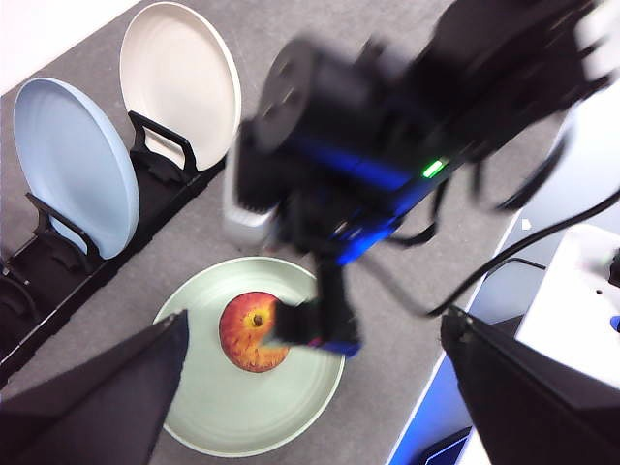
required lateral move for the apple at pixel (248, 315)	Left
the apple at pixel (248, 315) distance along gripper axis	10 inches
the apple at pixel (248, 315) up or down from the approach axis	Down
